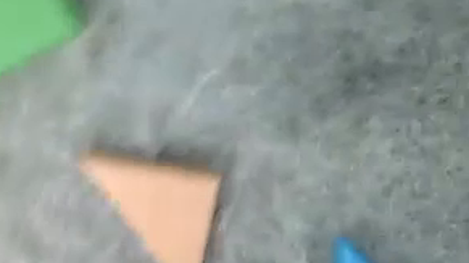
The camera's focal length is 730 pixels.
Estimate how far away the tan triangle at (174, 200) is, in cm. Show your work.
Real size ~ 2.4 cm
Edges: (136, 231), (209, 173)
Size in pixels = sqrt((209 - 136)**2 + (231 - 173)**2) = 93 px
Distance from the camera = focal length * real size / size in pixels = 730 * 2.4 / 93 = 18.8 cm
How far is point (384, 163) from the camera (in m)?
0.181
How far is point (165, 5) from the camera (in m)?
0.167
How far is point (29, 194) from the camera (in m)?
0.186
